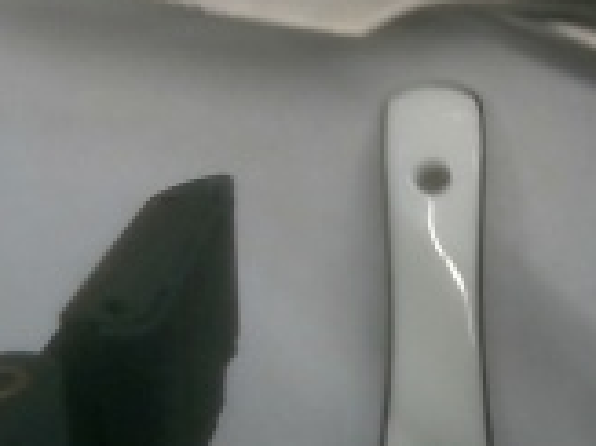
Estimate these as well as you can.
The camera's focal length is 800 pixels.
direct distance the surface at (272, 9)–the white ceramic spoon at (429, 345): 6.1 cm
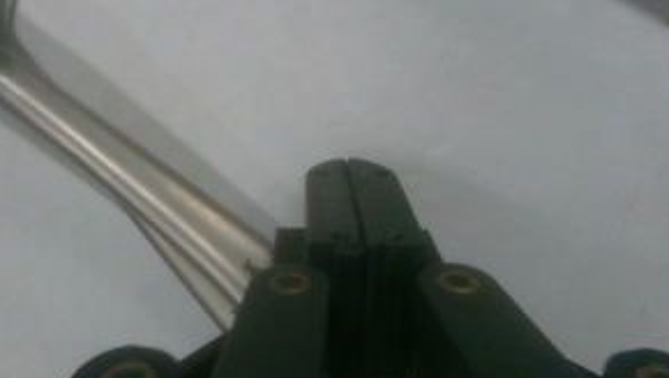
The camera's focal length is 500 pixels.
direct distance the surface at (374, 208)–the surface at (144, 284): 6.0 cm
